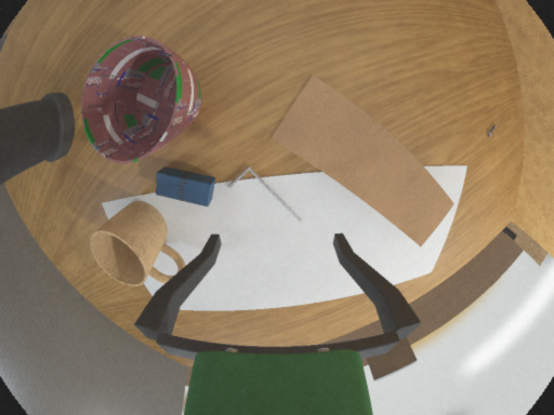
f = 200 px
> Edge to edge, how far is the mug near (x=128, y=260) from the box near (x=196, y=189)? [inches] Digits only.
1.1
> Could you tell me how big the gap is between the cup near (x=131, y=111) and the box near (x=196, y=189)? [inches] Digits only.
1.1
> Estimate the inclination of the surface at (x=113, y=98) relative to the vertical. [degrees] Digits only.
6
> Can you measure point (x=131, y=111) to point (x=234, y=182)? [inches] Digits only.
4.9
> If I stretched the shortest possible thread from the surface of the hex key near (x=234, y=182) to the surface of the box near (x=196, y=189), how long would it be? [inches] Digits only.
0.5
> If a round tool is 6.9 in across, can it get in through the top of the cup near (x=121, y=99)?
nope
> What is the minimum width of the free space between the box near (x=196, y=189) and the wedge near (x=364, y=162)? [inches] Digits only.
2.5
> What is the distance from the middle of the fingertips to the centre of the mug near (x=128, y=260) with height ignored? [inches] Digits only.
6.2
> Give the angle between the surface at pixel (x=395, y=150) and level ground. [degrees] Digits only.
10
